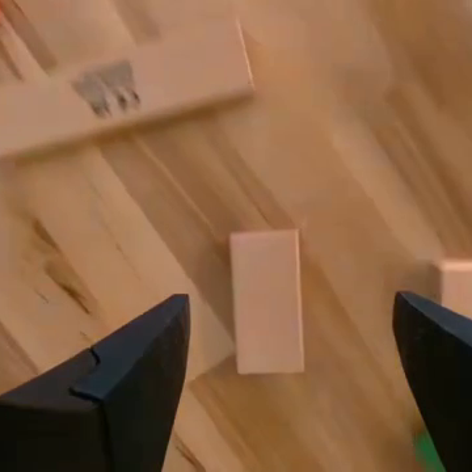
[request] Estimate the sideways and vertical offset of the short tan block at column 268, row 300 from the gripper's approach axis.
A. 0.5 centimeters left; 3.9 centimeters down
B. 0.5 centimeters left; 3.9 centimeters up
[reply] A
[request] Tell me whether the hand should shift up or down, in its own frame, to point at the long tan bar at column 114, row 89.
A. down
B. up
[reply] B
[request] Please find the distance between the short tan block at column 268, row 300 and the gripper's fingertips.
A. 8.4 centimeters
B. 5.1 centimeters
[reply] A
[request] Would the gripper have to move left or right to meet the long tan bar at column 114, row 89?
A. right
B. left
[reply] B
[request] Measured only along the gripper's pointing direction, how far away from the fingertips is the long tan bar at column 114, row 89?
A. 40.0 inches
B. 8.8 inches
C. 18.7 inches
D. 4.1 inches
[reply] D
